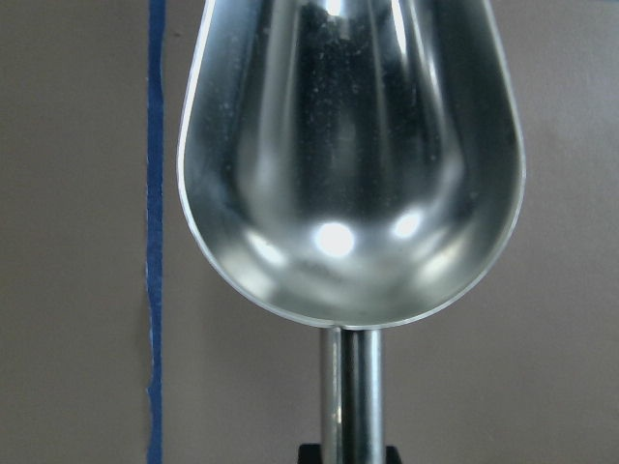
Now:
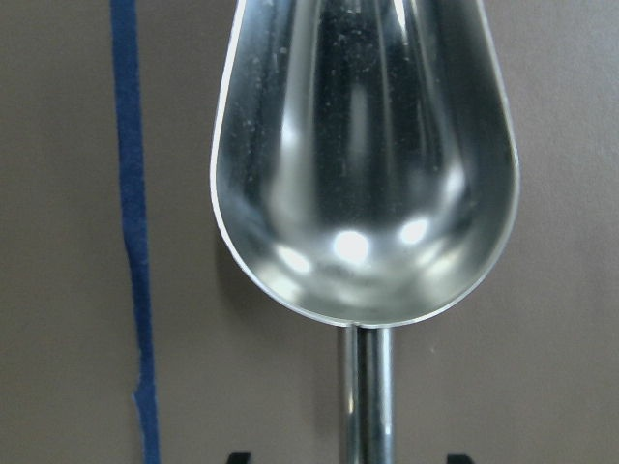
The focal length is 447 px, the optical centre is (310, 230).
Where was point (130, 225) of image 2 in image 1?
[151, 280]
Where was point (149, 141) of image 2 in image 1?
[167, 227]
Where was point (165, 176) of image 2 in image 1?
[176, 249]
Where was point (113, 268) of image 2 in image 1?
[139, 306]
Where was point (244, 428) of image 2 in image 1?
[219, 414]
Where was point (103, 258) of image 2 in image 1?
[133, 300]
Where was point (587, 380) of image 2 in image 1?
[451, 396]
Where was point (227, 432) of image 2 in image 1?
[208, 416]
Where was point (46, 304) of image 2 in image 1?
[95, 327]
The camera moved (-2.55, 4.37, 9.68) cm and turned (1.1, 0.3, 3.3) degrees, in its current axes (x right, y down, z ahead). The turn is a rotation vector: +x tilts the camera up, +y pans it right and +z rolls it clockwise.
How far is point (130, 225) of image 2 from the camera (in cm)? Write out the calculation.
Same point in image 1: (151, 280)
Lens distortion: small
With the camera's turn undone = (151, 280) rotated by (-1.1, -0.3, -3.3) degrees = (151, 298)
Disparity in y = 298 - 225 = 73 px
Pixels from centre = 298 - 230 = 68 px
Depth = (focal length × move down - pixels from centre × move ahead) / disparity = (447 × 4.37 - 68 × 9.68) / 73 = (1953.39 - 658.24) / 73 = 1295.15 / 73 = 17.7 cm
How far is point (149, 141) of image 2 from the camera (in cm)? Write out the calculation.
Same point in image 1: (167, 227)
Lens distortion: small
With the camera's turn undone = (167, 227) rotated by (-1.1, -0.3, -3.3) degrees = (165, 244)
Disparity in y = 244 - 141 = 103 px
Pixels from centre = 244 - 230 = 14 px
Depth = (focal length × move down - pixels from centre × move ahead) / disparity = (447 × 4.37 - 14 × 9.68) / 103 = (1953.39 - 135.52) / 103 = 1817.87 / 103 = 17.6 cm
